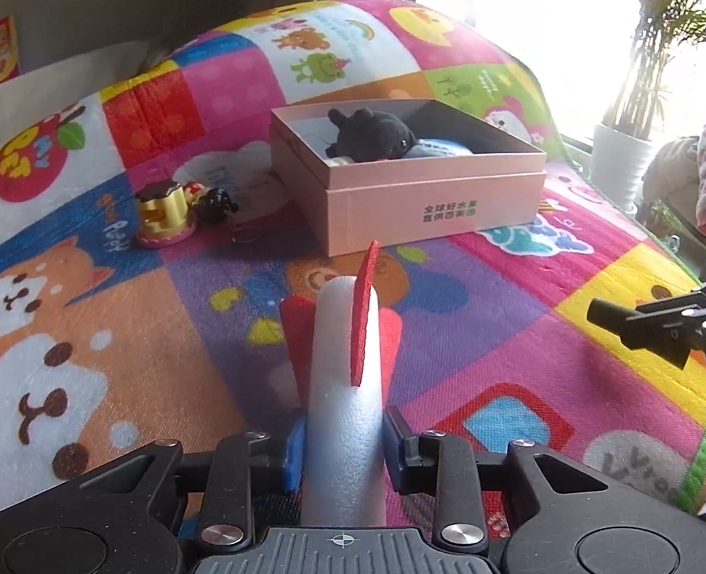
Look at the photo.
Question: What's the distance from my viewpoint to the pink box @ (428,209)?
Answer: 30.0 centimetres.

Question: How far is the white foam rocket @ (345,405) from me, looking through this camera?
Answer: 12.5 centimetres.

Question: Guess how far the spot at pixel (507,342) is from the lens.
Answer: 22.7 centimetres.

Question: Is the spot at pixel (525,159) more distant from the camera than 50 centimetres?
Answer: No.

Question: Tell me whether the spot at pixel (324,120) is closer to the camera than the yellow toy @ (165,220).
Answer: No.

Question: Which would the camera see as farther away: the spot at pixel (95,350) or the spot at pixel (309,278)?
Answer: The spot at pixel (309,278).

